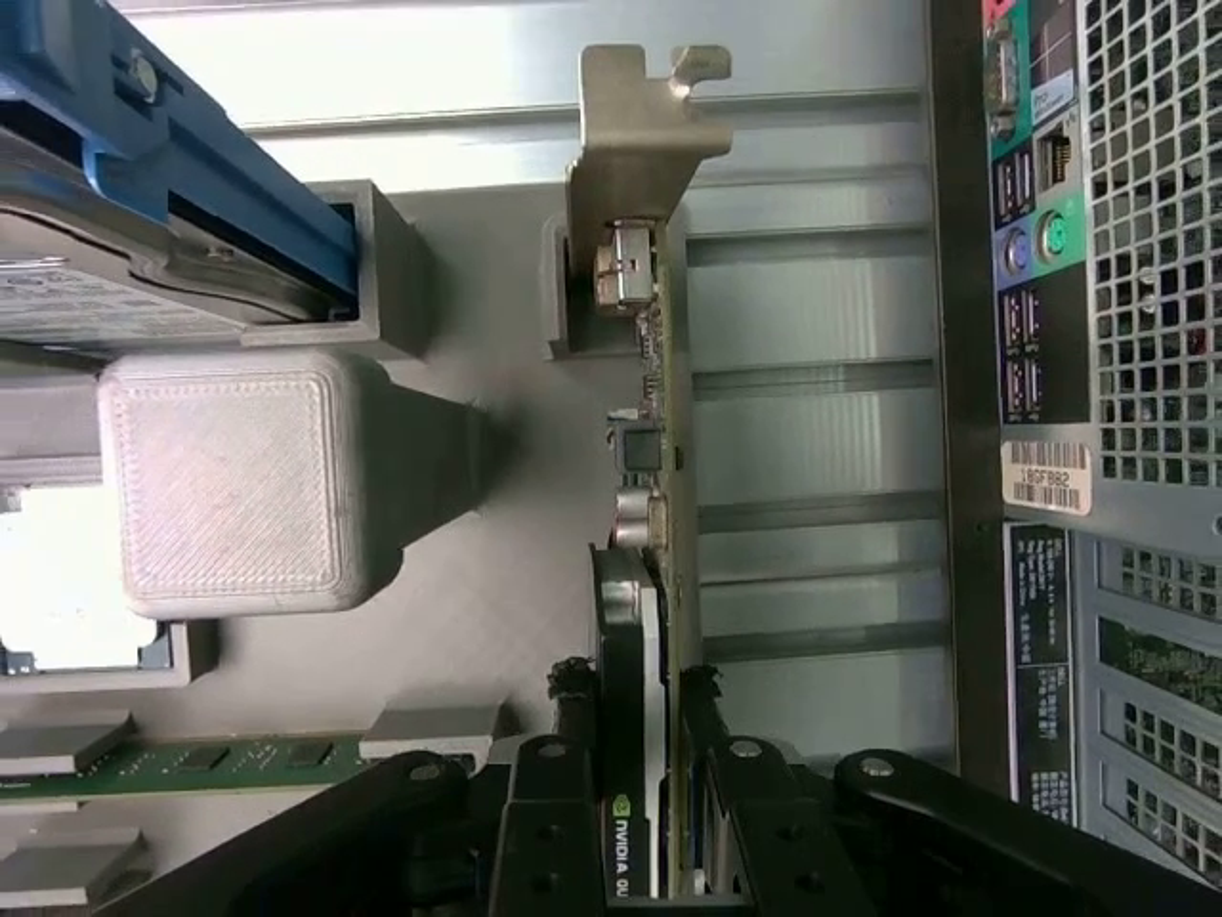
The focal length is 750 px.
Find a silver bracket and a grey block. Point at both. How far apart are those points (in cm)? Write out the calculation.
Silver bracket: at (642, 136), depth ≈ 11.8 cm
Grey block: at (237, 478), depth ≈ 7.8 cm
Offset across the image ≈ 6.9 cm
Depth offset = 11.8 - 7.8 = 4.0 cm
Distance = √(offset across the image² + depth offset²) = √(6.9² + 4.0²) = 8.0 cm
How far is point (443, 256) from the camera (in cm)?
21.9
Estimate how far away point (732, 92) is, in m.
0.219
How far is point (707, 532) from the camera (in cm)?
22.7
